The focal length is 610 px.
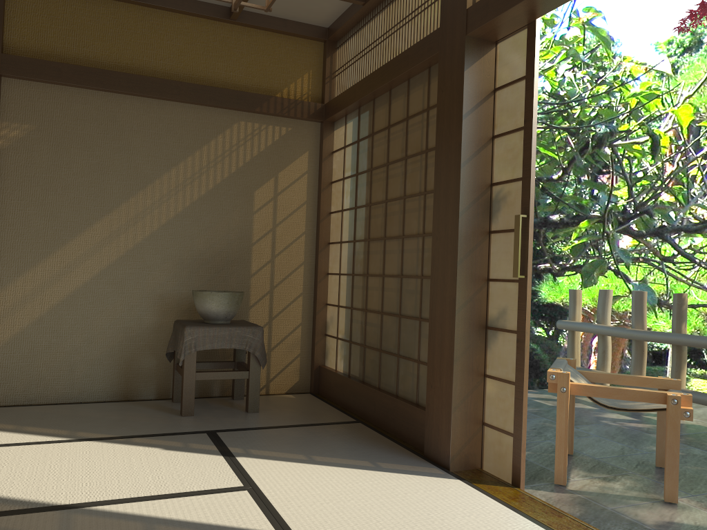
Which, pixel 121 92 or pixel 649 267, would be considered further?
pixel 649 267

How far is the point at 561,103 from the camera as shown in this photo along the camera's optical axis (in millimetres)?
8833

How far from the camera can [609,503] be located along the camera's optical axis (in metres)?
3.02

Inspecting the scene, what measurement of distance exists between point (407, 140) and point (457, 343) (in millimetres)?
1411

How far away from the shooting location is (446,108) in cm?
328

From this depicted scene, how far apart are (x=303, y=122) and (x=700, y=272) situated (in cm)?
568

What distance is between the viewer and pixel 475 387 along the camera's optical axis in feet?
10.4

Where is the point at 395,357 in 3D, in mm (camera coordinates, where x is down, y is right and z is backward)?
(585, 269, -3885)

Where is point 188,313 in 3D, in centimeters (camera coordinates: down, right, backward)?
(37, -126, -465)

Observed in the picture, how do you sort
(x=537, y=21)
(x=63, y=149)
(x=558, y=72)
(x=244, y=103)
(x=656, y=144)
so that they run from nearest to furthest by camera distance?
(x=537, y=21) → (x=63, y=149) → (x=244, y=103) → (x=656, y=144) → (x=558, y=72)

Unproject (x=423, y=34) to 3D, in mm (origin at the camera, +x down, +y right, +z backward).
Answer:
(-1401, 427, -3726)

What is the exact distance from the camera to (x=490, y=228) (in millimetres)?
3206

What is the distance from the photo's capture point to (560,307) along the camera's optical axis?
28.7ft

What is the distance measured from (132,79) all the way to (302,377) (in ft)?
8.58

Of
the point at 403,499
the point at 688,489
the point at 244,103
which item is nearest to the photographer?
the point at 403,499

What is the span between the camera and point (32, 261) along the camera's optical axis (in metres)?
4.23

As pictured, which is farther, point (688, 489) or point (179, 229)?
point (179, 229)

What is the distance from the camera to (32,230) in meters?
4.23

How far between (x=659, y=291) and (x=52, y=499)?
7667 millimetres

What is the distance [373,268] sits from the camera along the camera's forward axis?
4248mm

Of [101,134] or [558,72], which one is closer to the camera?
[101,134]

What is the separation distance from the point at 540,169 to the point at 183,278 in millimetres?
6088

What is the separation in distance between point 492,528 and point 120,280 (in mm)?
3180
